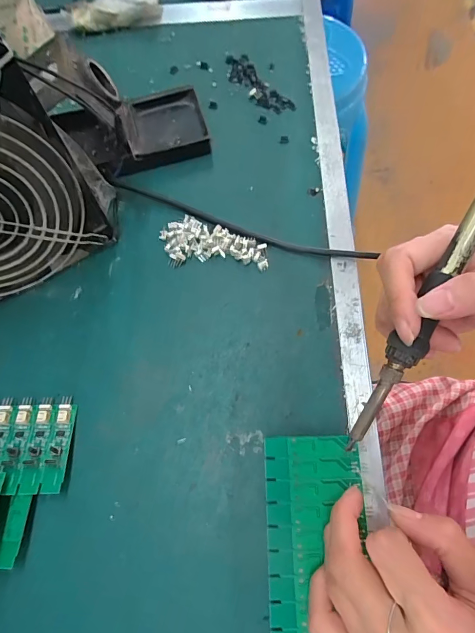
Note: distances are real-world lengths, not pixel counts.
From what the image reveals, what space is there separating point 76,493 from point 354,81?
1009mm

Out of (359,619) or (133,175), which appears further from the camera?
(133,175)

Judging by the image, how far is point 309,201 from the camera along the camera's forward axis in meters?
0.330

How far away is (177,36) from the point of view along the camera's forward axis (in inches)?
17.30

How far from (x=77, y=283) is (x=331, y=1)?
172.5 cm

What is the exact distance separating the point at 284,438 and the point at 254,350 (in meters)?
0.072

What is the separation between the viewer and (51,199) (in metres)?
0.264

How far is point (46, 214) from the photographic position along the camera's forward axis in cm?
26.8

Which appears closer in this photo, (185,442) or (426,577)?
(426,577)

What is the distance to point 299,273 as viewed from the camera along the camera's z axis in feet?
0.974

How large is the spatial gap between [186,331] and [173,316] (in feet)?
0.056

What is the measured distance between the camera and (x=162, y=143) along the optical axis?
360mm

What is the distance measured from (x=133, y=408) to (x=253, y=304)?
12.0cm

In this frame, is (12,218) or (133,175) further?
(133,175)

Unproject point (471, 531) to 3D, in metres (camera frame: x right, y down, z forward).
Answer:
(0.202, 0.187, 0.272)

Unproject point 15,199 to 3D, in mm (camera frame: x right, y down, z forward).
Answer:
(-141, -69, 250)

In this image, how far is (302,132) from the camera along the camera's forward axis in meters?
0.366

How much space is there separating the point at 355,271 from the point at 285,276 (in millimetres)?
55

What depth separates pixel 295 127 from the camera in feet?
1.210

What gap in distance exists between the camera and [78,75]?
307mm

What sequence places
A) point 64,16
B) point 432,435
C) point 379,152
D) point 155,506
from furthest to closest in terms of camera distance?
point 379,152 > point 64,16 > point 432,435 > point 155,506

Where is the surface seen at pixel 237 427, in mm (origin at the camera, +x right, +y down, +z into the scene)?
(0, 81, 242)

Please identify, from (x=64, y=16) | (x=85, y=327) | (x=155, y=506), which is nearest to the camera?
(x=155, y=506)
